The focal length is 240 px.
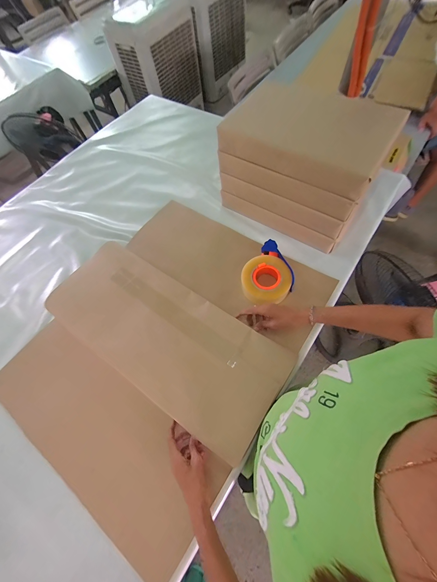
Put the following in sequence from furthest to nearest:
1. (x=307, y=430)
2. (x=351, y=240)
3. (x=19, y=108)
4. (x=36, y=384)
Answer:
1. (x=19, y=108)
2. (x=351, y=240)
3. (x=36, y=384)
4. (x=307, y=430)

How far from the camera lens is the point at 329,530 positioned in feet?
0.612

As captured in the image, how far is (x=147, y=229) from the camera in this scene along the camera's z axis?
737mm

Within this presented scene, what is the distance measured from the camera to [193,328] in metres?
0.565

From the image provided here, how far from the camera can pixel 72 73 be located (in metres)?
1.803

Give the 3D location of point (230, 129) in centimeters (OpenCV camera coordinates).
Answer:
(2.9, -38.9, 57.1)

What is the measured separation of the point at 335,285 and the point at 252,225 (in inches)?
12.10

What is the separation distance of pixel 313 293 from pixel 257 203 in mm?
308

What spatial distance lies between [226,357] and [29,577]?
1.751ft

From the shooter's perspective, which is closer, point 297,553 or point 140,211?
point 297,553

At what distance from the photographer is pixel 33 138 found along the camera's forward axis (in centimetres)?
125.6

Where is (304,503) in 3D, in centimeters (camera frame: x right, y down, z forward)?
(8.0, 19.8, 22.0)

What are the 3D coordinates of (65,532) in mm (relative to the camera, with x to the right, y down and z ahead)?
(-301, 476, 464)

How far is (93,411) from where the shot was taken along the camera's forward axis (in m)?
0.516

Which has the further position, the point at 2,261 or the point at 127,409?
the point at 2,261

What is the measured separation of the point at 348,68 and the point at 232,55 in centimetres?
133.6

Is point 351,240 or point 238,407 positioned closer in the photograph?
point 238,407

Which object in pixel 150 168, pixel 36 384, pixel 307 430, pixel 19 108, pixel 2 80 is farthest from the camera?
pixel 2 80

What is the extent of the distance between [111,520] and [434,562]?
0.554 metres

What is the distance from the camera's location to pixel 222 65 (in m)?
1.599

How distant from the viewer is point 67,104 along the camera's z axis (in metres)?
1.398

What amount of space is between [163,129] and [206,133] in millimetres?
215

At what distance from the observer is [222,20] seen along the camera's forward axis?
1401 millimetres
